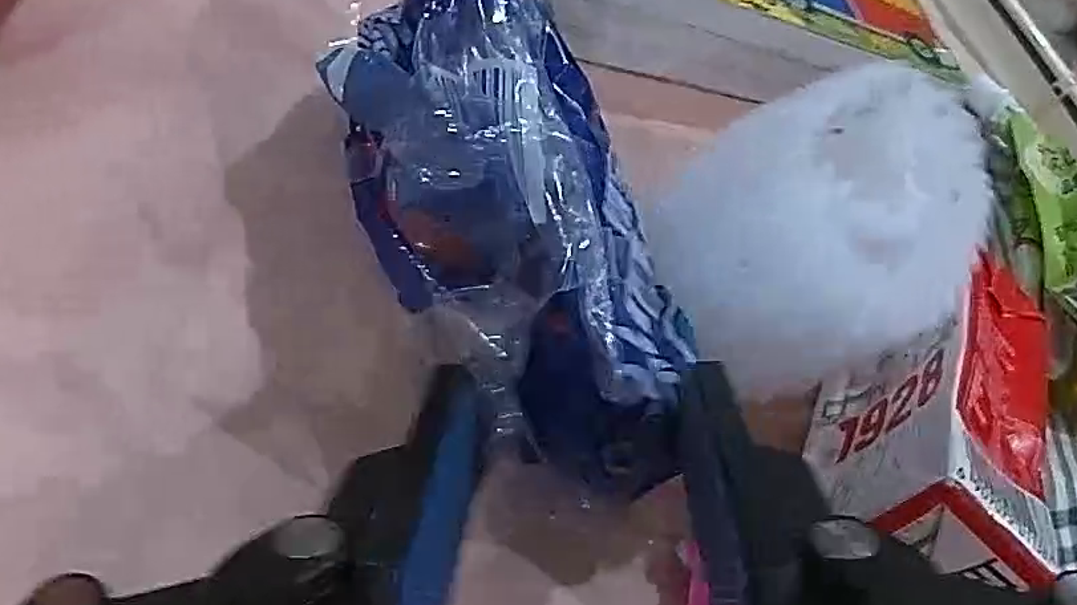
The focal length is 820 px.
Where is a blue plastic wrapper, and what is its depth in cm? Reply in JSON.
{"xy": [489, 191], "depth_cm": 11.8}
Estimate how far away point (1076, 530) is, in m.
0.203
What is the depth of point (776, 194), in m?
0.132
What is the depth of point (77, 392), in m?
0.112
